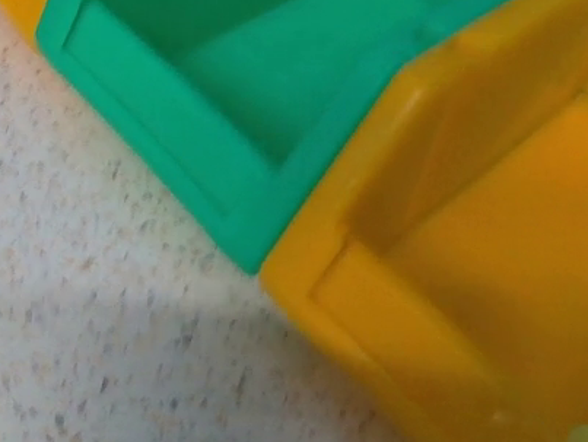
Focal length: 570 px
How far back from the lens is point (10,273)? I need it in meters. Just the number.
0.184
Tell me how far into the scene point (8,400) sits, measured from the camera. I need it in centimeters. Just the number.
16.1
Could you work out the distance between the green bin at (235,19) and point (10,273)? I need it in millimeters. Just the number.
139
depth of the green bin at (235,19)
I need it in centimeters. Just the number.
24.6
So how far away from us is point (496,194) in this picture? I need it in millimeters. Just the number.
215
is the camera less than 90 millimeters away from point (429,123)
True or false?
false
